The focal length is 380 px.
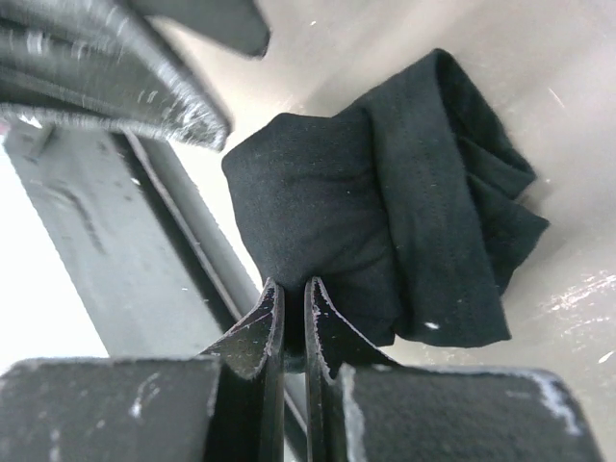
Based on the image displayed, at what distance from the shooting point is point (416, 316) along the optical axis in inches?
5.45

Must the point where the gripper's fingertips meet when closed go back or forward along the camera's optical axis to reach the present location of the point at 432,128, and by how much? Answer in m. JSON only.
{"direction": "back", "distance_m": 0.019}

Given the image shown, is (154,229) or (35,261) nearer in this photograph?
(154,229)

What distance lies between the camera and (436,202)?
0.13m

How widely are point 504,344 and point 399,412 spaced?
0.476 feet

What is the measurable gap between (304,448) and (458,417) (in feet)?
0.15

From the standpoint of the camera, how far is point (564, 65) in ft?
0.43

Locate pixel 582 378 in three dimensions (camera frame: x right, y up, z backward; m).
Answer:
(0.104, -0.055, -0.142)

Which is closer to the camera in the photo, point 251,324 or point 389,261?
point 251,324

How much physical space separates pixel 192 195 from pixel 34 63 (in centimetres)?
13.5

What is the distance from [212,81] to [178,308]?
0.459ft

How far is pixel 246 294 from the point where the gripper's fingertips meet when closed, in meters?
0.08

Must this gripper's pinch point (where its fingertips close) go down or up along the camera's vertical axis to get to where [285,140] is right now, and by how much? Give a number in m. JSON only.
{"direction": "up", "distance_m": 0.053}

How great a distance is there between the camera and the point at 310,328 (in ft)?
0.31

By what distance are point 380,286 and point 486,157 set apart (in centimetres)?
5.9

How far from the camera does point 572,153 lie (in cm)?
13.3

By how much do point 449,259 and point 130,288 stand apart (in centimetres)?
21.8

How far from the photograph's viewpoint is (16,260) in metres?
0.33

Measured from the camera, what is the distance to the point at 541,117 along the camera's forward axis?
13.5 cm

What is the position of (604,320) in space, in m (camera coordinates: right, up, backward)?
(0.108, -0.031, -0.135)

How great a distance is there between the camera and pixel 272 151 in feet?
0.44

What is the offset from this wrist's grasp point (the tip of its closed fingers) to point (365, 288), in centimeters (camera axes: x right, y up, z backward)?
(2.4, 0.1, 1.4)

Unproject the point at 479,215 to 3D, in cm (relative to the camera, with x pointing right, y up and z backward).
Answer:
(6.0, 0.7, -13.1)

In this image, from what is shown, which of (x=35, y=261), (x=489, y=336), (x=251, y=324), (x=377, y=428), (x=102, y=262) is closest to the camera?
(x=377, y=428)

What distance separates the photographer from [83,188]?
270 mm

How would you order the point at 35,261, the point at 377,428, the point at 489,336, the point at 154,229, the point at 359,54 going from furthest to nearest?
the point at 35,261
the point at 154,229
the point at 359,54
the point at 489,336
the point at 377,428

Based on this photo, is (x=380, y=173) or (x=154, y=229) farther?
(x=154, y=229)
